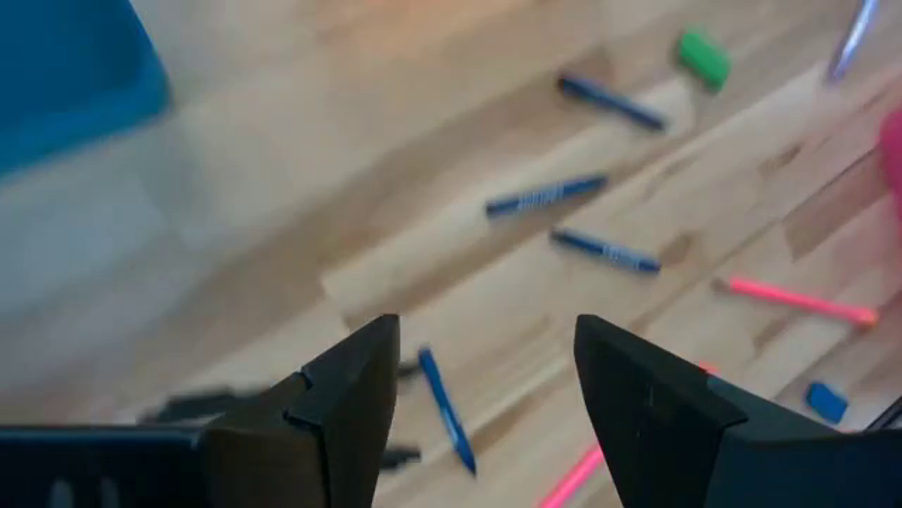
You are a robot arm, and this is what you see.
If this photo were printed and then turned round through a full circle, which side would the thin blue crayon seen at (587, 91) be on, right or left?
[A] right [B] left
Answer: A
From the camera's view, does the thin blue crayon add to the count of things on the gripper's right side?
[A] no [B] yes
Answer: B
